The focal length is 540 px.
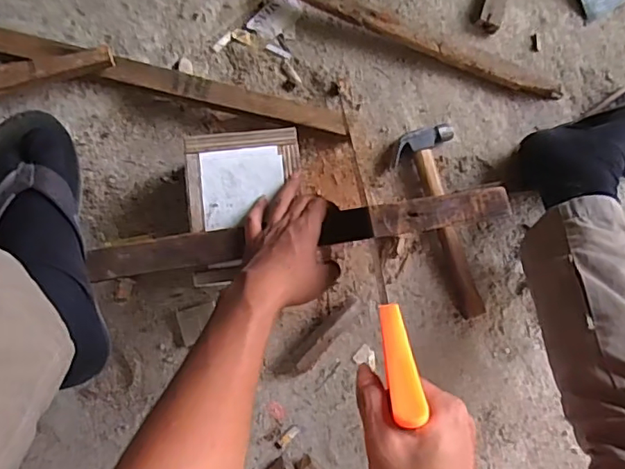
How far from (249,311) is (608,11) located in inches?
27.24

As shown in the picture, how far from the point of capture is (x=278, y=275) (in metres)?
0.453

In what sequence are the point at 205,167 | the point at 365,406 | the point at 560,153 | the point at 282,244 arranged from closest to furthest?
the point at 365,406
the point at 282,244
the point at 205,167
the point at 560,153

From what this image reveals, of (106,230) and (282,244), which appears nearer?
(282,244)

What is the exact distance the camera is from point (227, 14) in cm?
67.6

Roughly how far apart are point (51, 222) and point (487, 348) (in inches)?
20.89

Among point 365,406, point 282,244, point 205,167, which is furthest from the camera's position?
point 205,167

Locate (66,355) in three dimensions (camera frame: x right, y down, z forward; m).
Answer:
(-0.175, 0.086, 0.385)

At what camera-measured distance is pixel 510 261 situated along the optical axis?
72.2cm

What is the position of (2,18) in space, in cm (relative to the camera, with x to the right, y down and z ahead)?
(-35.4, -24.7, 61.6)

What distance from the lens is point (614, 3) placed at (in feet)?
2.474

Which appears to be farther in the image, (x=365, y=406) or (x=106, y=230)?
(x=106, y=230)

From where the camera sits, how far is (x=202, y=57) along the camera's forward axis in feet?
2.222

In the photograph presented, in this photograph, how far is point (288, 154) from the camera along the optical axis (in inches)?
22.84

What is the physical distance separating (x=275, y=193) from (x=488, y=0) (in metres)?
0.413

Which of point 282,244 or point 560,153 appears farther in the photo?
point 560,153

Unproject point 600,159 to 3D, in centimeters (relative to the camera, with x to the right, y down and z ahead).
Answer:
(33.0, -8.5, 61.8)

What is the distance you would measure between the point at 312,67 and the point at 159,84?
7.70 inches

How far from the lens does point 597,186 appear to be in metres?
0.611

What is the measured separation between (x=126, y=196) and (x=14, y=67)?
0.586 ft

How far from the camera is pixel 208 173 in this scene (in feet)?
1.864

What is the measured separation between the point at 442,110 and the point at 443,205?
0.216 meters

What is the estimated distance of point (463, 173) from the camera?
0.716 meters
